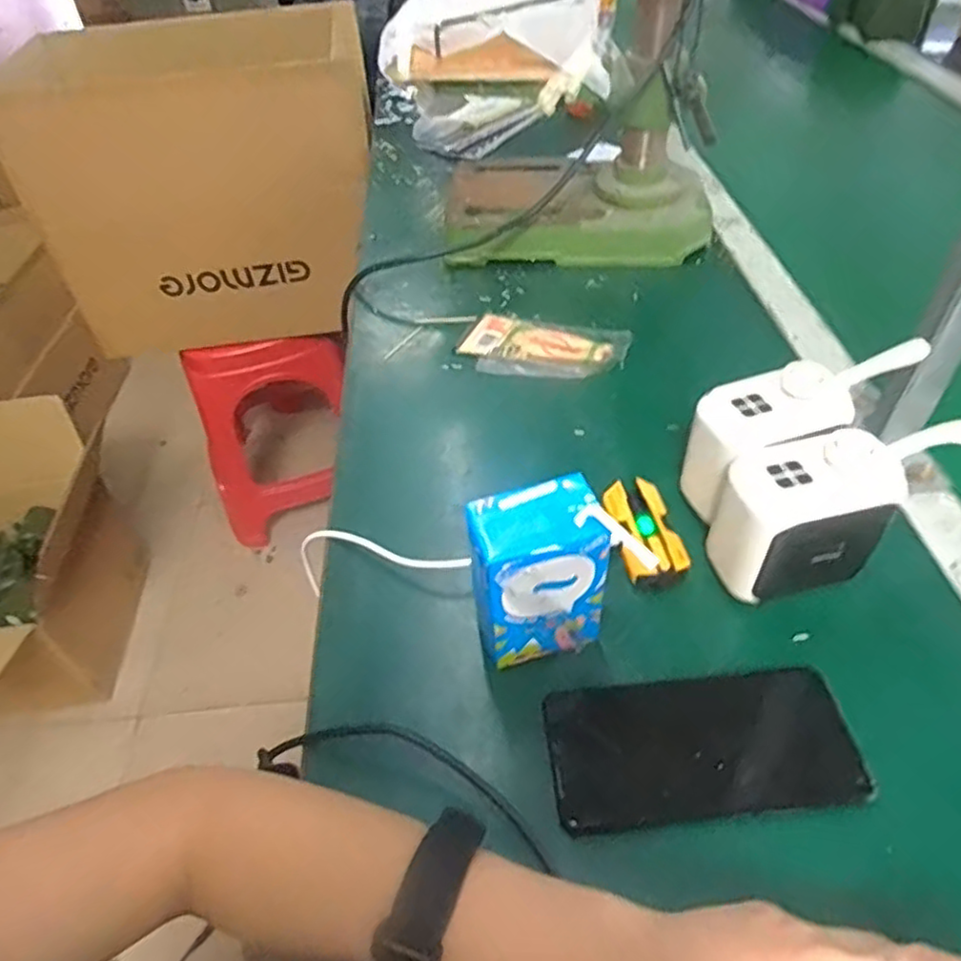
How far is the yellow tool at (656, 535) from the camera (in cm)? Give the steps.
Edges: (617, 479), (667, 586)
Real size across the view ≈ 7.7 cm
Size in the image = √((667 - 617)² + (586 - 479)²) = 118 px
Focal length ≈ 680 px
Distance from the camera = focal length × real size / size in the image = 680 × 7.7 / 118 = 44.4 cm
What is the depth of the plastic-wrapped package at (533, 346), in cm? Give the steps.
Edges: (462, 339), (623, 359)
Real size across the view ≈ 14.4 cm
Size in the image = √((623 - 462)² + (359 - 339)²) = 162 px
Distance from the camera = focal length × real size / size in the image = 680 × 14.4 / 162 = 60.4 cm
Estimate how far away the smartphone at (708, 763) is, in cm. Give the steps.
Edges: (552, 767), (850, 731)
Real size across the view ≈ 15.7 cm
Size in the image = √((850 - 552)² + (767 - 731)²) = 300 px
Distance from the camera = focal length × real size / size in the image = 680 × 15.7 / 300 = 35.6 cm
